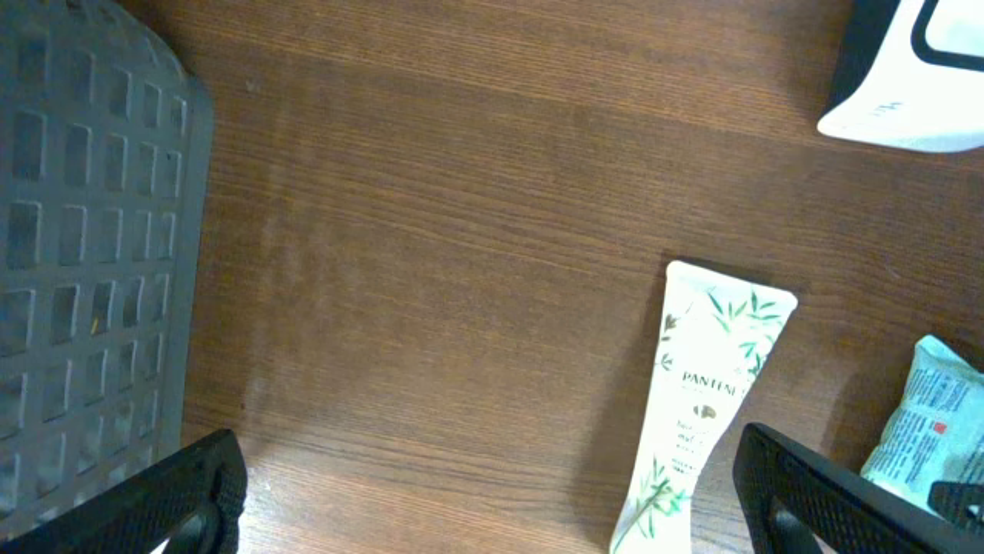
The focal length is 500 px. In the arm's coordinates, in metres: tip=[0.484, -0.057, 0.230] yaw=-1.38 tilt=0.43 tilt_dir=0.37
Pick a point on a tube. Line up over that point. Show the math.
Tube: at (726, 314)
Spot straight below the gripper: (520, 319)
Offset right in the picture ≈ 0.123 m
Offset up in the picture ≈ 0.008 m
Picture right, in the arm's axes = (cos(yaw), sin(yaw)) = (cos(-1.38), sin(-1.38)) = (0.190, -0.982)
Picture up, in the arm's axes = (-sin(yaw), cos(yaw)) = (0.982, 0.190)
Move = offset right * picture right + offset up * picture up = 0.123 * (0.190, -0.982) + 0.008 * (0.982, 0.190) = (0.031, -0.119) m
Goal = tip + move = (0.484, -0.057) + (0.031, -0.119) = (0.515, -0.176) m
Length of the move = sqrt(0.031^2 + (-0.119)^2) = 0.123 m
Lined up to begin with (within 0.02 m)? 0.123 >= 0.02, so no
